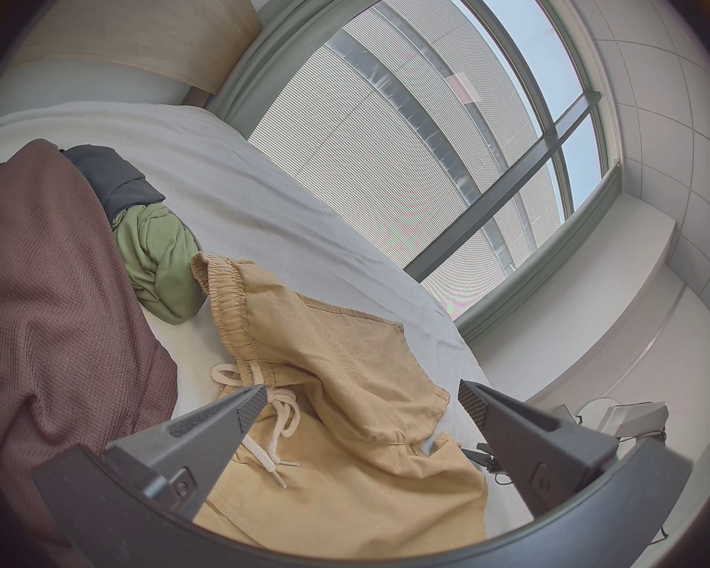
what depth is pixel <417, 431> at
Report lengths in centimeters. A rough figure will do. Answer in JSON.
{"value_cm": 26}
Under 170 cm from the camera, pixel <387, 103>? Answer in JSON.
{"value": true}
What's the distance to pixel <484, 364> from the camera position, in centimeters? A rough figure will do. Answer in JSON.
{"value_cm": 175}
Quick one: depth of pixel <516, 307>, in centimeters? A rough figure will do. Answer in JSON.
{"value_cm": 171}
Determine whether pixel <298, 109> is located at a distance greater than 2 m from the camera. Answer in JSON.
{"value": false}
